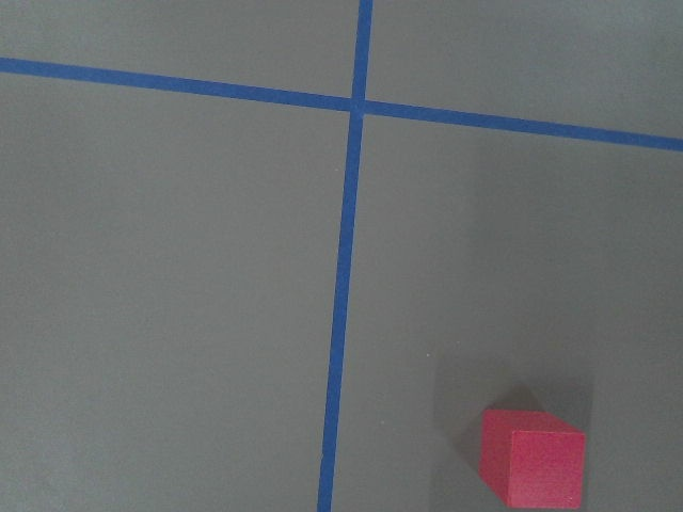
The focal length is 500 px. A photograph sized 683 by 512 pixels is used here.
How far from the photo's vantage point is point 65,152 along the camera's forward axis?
339 millimetres

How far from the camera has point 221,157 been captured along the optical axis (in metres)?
0.350

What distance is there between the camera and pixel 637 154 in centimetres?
38.2

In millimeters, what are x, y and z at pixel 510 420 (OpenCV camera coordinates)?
(116, 112, 341)

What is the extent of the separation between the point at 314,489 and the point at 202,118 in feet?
0.902

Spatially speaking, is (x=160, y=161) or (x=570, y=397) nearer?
(x=160, y=161)

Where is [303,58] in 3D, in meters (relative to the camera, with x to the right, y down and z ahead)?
(-0.027, -0.144, 0.356)

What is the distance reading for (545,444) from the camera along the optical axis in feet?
1.043

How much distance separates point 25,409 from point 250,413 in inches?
5.95

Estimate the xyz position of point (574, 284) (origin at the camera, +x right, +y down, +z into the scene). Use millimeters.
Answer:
(177, 20, 376)

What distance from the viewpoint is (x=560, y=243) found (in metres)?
0.375

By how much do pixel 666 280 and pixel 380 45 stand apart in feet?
0.930

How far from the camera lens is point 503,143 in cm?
37.1

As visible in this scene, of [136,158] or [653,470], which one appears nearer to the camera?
[136,158]

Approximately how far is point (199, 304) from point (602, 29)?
0.368 meters

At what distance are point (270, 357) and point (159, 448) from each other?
0.098m

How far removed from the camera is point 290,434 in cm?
35.3

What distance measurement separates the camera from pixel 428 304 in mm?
364

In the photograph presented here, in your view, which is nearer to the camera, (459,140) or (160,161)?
(160,161)

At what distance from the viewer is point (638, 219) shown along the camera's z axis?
382mm

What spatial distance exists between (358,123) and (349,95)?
0.021 metres
